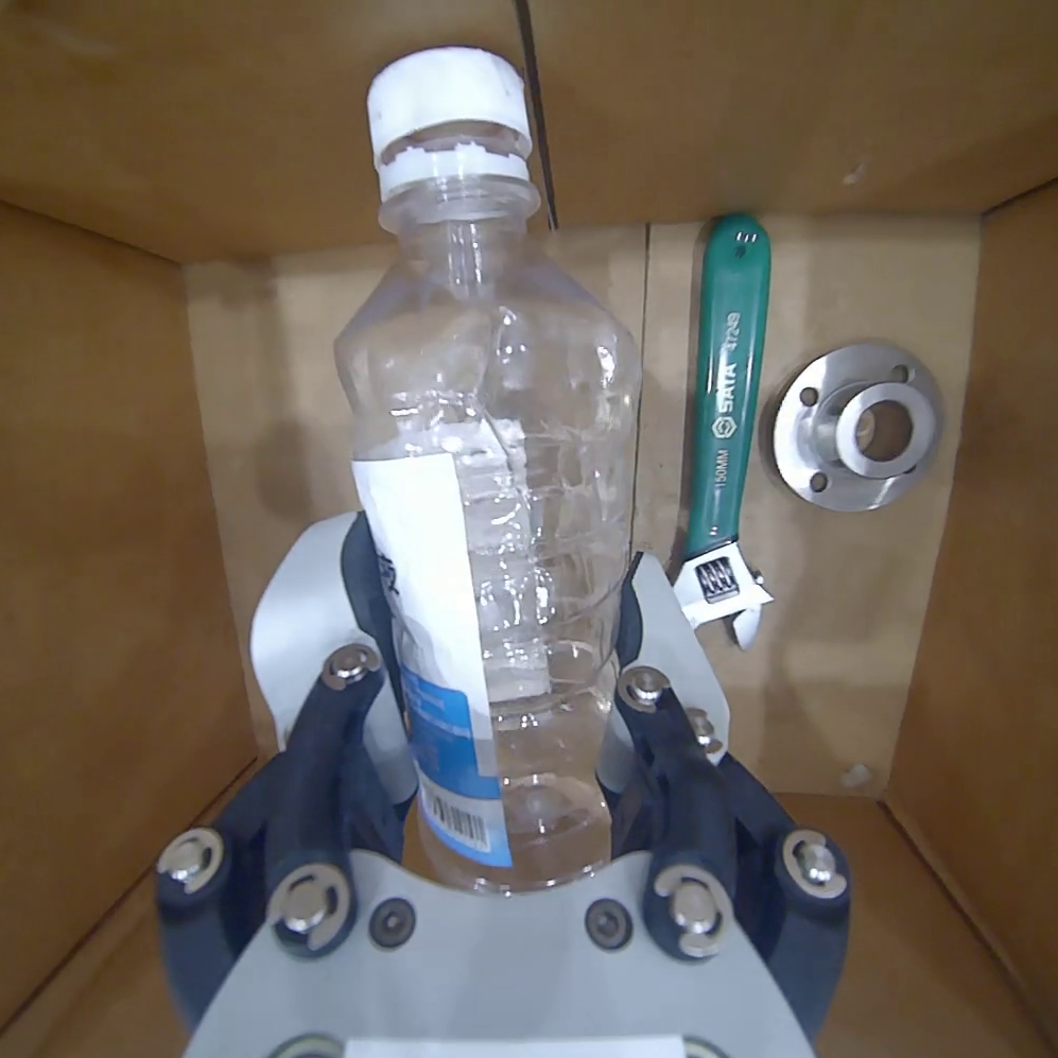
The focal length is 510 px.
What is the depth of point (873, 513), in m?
0.184
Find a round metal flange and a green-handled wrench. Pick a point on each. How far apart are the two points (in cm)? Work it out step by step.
Round metal flange: pixel (851, 410), depth ≈ 16.6 cm
Green-handled wrench: pixel (715, 585), depth ≈ 19.1 cm
Gap in the image plane ≈ 7.0 cm
Depth gap = 19.1 − 16.6 = 2.5 cm
Total distance = √(gap in the image plane² + depth gap²) = √(7.0² + 2.5²) = 7.4 cm
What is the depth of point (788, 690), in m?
0.205
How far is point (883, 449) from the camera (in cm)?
17.4
